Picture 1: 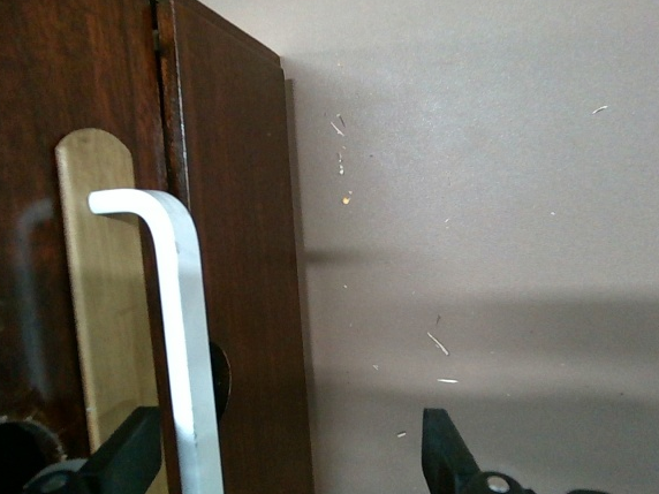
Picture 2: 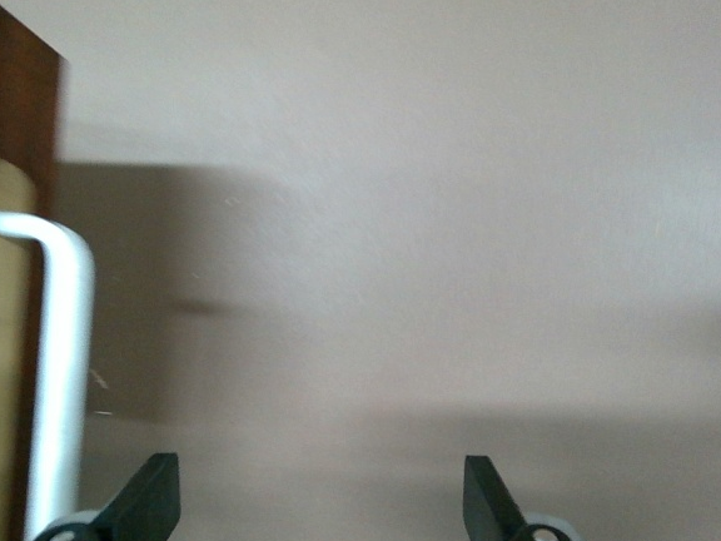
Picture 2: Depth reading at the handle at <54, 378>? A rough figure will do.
approximately 7 inches
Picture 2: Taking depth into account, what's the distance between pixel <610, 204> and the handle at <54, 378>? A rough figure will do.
approximately 13 inches
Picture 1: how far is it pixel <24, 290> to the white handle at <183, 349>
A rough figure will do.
approximately 2 inches
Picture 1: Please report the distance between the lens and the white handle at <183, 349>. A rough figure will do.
approximately 5 inches
